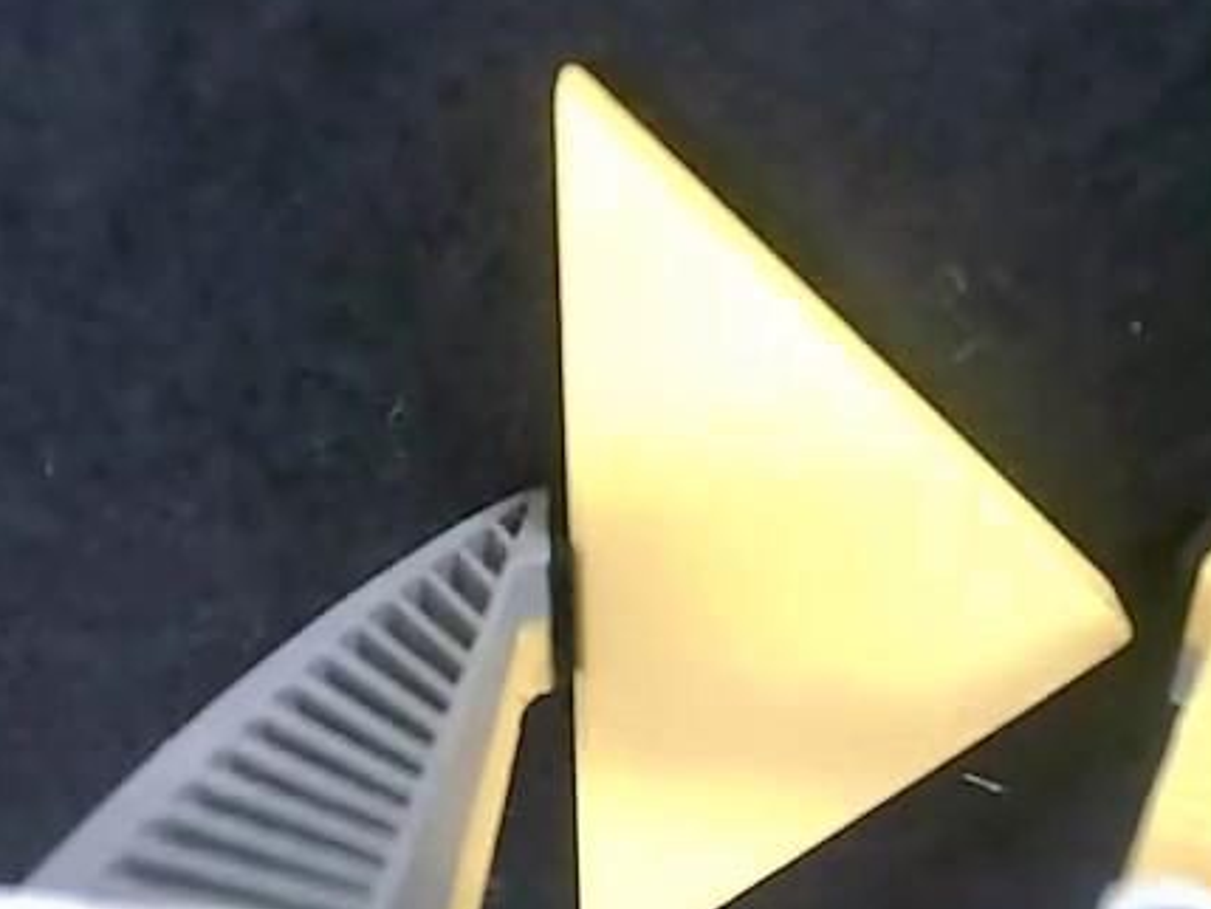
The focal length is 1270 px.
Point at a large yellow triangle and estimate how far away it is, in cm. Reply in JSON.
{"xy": [780, 464], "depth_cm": 11.4}
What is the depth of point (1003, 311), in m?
0.11
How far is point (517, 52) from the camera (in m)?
0.10
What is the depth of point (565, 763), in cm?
13.5
